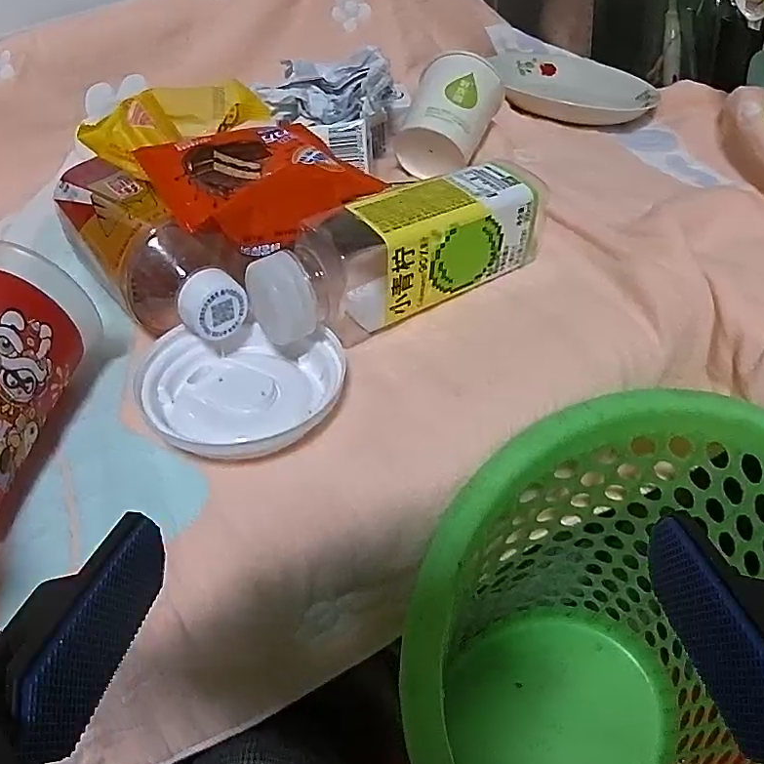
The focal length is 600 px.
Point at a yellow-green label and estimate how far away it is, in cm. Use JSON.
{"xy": [403, 261], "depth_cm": 27.2}
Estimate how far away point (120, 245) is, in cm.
27.1
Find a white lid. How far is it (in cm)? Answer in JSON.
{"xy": [242, 393], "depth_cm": 25.9}
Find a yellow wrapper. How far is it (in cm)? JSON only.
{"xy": [169, 115], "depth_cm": 31.9}
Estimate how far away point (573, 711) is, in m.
0.376
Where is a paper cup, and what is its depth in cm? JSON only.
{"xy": [452, 110], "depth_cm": 38.7}
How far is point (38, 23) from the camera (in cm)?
44.6
